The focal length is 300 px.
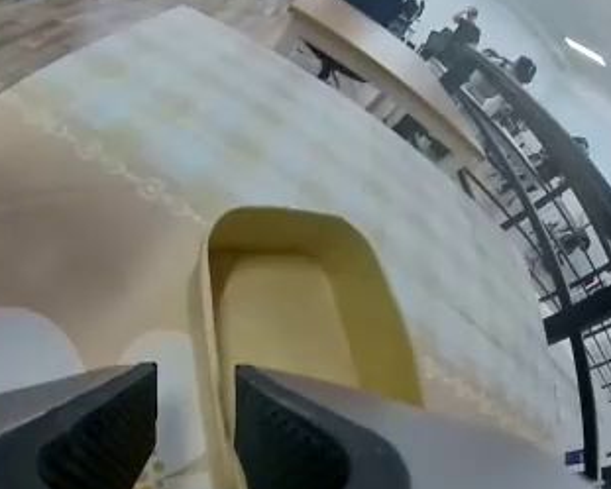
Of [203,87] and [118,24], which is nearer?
[203,87]

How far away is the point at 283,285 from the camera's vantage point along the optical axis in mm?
191

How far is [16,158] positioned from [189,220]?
0.119 meters

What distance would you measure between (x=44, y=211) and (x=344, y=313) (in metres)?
0.195

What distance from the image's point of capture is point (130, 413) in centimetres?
8.3

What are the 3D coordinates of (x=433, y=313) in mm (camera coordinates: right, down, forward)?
(122, 64, 291)

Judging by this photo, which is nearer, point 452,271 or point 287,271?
point 287,271

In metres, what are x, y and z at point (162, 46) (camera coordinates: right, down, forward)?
(-0.142, -0.220, 0.256)

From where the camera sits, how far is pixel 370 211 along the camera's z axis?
1.006 ft

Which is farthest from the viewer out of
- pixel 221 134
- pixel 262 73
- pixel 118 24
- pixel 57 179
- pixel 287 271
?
pixel 118 24

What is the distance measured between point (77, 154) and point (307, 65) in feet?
9.262

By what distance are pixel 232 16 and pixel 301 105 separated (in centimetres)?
315.2

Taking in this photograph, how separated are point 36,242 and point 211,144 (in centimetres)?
15.1

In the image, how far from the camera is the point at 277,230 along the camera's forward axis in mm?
179

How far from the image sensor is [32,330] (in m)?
0.093

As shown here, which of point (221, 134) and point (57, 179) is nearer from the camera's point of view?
point (57, 179)

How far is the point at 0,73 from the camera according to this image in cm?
75.1

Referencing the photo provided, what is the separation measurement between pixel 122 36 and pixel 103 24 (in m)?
1.995

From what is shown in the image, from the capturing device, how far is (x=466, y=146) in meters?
0.991

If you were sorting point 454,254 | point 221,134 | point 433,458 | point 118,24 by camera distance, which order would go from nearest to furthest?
1. point 433,458
2. point 221,134
3. point 454,254
4. point 118,24

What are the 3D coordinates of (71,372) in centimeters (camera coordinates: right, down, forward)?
(-9.7, 6.0, 9.8)

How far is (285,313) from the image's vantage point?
7.25 inches

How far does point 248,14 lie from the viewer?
9.173ft
